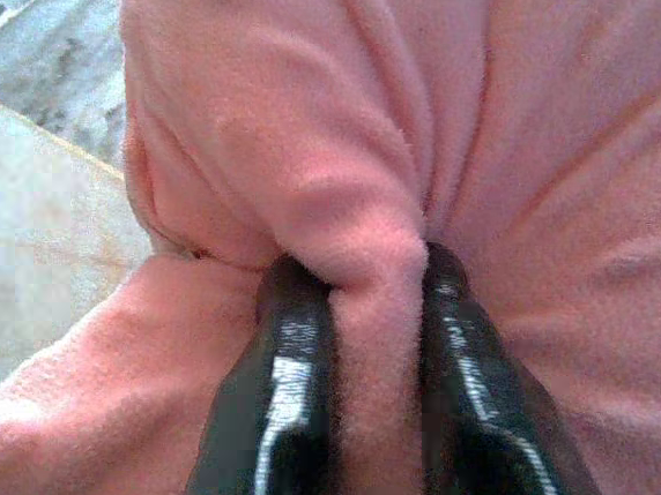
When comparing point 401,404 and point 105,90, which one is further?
point 105,90

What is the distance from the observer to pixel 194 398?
82 mm

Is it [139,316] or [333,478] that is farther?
[139,316]

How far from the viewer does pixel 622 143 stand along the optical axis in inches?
3.30

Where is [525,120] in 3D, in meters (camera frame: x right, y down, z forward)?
(0.037, -0.024, 0.089)

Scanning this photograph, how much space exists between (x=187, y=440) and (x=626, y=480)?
0.224ft

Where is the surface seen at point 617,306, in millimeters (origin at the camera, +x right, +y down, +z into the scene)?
(48, 10, 77)

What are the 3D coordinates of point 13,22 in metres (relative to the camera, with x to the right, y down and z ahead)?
(-0.342, -0.243, 0.506)

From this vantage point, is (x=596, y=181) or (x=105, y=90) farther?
(x=105, y=90)

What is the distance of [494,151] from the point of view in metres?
0.09

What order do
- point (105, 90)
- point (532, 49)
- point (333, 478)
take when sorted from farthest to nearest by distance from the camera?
1. point (105, 90)
2. point (532, 49)
3. point (333, 478)

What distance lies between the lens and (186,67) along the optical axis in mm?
78

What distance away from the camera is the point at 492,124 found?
9.0cm

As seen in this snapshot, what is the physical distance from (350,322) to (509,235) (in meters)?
0.05

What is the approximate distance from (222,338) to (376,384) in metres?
0.04

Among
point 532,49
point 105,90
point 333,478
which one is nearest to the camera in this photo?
point 333,478

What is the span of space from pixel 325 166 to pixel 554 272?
0.05 meters

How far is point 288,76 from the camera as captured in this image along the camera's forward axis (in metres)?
0.07

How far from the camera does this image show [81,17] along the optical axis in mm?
522

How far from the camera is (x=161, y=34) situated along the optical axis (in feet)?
0.26

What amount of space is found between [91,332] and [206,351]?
2.3 centimetres

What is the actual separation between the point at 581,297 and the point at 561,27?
0.05m

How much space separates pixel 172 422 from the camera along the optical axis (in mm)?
78
